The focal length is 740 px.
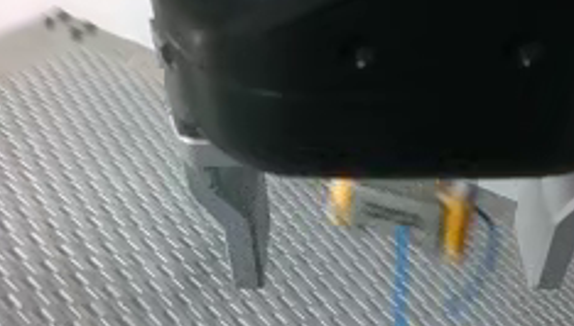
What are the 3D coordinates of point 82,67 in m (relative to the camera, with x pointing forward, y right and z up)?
(0.732, -0.192, 0.089)

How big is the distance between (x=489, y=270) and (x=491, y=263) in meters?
0.015

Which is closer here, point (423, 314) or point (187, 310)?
point (187, 310)

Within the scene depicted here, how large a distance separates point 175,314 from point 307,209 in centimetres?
19.6

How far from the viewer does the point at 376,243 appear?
616 mm

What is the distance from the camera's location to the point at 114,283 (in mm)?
475

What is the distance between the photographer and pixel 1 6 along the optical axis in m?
1.185

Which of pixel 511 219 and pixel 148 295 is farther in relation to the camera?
pixel 511 219

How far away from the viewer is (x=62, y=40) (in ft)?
2.544

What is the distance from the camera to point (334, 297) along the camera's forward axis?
531 millimetres

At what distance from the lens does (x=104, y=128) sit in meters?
0.645

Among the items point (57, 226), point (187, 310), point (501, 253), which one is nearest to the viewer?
point (187, 310)

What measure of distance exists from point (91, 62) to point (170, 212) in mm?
247

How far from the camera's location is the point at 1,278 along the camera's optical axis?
44.9cm

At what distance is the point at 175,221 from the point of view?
554 millimetres

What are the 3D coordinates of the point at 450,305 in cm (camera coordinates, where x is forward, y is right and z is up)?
(56.6, 12.7, -11.0)

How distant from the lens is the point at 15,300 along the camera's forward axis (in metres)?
0.437

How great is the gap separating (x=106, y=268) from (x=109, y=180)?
10.7cm

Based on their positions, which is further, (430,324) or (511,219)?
(511,219)

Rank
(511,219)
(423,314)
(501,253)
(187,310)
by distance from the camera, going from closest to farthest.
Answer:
1. (187,310)
2. (423,314)
3. (501,253)
4. (511,219)

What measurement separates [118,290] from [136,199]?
0.354 ft

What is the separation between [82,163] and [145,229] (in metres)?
0.090

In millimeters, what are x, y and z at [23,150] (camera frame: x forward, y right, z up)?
(577, -196, 8)
